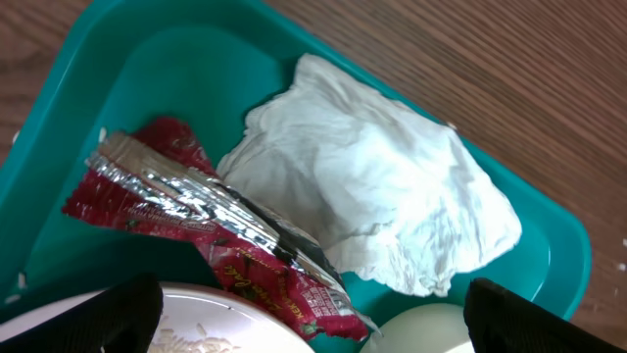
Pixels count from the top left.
Say the depth of pixel (571, 222). I need it in cm. Digits only. Answer: 18.6
Determine whether pixel (257, 112) is positioned at a distance of less than 5.9 centimetres from the camera. Answer: no
Along the viewing direction, how far away is pixel (592, 108)? I need it in cm. Digits only. Answer: 19.7
Let me know the depth of pixel (95, 52). I need it in cm. Digits only. Answer: 11.8
the depth at pixel (473, 178)? I need it in cm. Digits only. Answer: 14.4
Estimate how far from the lens pixel (184, 303) is. I need it in cm. Digits only. Answer: 14.0
Range to pixel (32, 73)? I need it in cm. Digits only. Answer: 12.5
